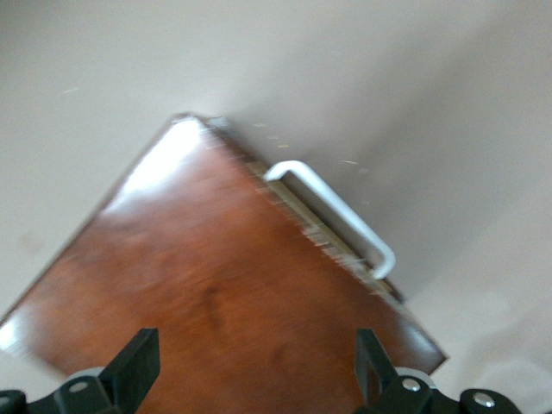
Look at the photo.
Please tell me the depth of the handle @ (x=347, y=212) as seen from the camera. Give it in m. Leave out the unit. 0.341
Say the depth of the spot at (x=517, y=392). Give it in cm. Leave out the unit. 60.6
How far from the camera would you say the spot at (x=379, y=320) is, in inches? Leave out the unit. 12.4
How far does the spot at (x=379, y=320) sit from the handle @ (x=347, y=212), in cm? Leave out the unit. 10.8
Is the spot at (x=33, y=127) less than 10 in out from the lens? No
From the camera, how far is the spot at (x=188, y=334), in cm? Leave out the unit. 30.4
